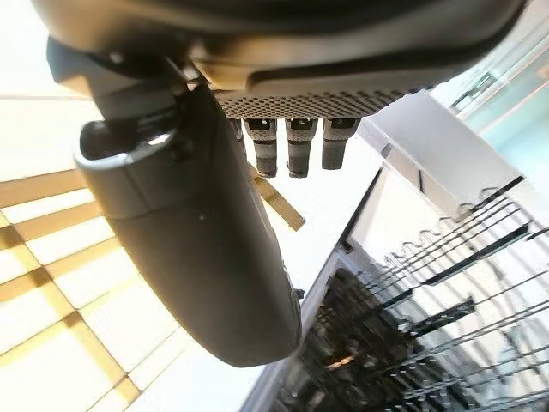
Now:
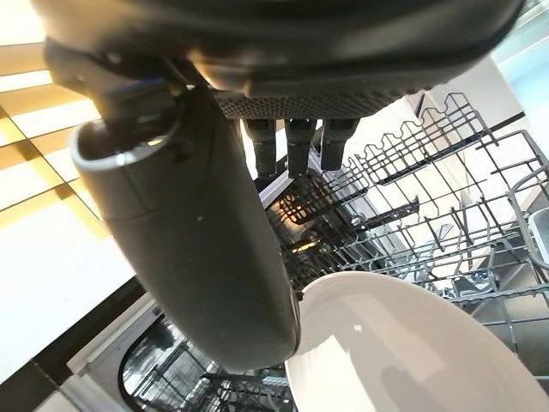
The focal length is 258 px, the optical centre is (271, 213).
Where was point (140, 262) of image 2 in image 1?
on the gripper
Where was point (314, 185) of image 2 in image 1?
[349, 288]
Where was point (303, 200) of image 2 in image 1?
[338, 305]
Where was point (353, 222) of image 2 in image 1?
[402, 328]
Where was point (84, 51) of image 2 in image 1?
on the gripper
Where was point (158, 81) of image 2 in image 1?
on the gripper
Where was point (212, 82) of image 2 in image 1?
on the gripper
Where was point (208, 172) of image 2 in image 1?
on the gripper
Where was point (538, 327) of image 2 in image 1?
out of view
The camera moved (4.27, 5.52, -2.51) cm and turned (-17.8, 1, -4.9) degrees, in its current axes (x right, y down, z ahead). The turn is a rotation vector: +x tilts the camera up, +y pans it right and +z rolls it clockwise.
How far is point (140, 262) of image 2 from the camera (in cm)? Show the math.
Match in image 1: it moves with the camera, so can't triangulate
Depth: about 6.4 cm
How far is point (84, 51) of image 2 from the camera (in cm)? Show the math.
Match in image 1: it moves with the camera, so can't triangulate
Depth: about 4.5 cm
